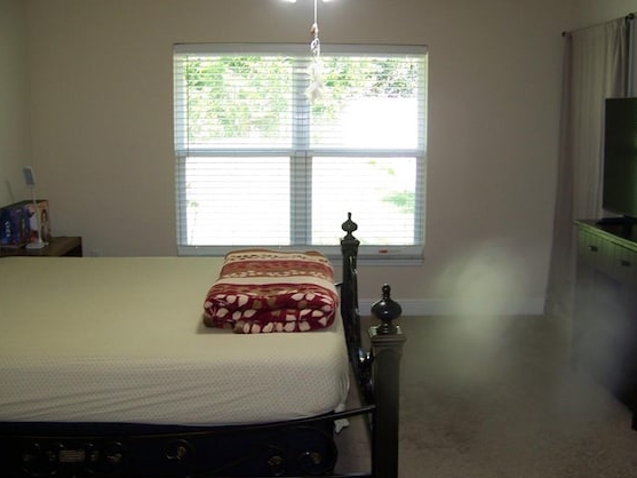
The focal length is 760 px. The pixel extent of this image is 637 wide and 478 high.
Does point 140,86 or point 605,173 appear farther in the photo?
point 140,86

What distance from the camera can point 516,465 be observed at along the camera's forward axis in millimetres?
3185

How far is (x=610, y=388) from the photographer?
392 cm

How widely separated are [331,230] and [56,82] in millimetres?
2143

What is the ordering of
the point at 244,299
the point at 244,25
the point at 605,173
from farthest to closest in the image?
1. the point at 244,25
2. the point at 605,173
3. the point at 244,299

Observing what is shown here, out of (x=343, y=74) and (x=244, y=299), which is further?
(x=343, y=74)

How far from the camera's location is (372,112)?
17.6ft

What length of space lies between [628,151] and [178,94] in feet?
9.65

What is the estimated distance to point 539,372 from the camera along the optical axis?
4.34 metres

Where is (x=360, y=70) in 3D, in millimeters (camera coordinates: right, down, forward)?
(294, -1171, 5305)

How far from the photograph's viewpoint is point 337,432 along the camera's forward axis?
3.40 meters

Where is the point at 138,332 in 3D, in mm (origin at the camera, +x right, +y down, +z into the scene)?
(-640, 332, 2729)

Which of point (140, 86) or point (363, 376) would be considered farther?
point (140, 86)

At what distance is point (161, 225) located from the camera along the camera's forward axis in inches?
213

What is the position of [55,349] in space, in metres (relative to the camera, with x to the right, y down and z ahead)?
(-0.87, 0.36, 2.53)

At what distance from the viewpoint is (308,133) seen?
5.36 m

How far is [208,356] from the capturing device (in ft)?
8.06

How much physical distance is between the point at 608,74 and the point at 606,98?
0.27 meters

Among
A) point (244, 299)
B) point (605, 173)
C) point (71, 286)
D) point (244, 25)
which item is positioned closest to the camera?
point (244, 299)

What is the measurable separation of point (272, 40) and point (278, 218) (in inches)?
48.4

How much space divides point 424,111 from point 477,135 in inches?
16.2

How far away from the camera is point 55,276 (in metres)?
3.77

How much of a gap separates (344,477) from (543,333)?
299cm
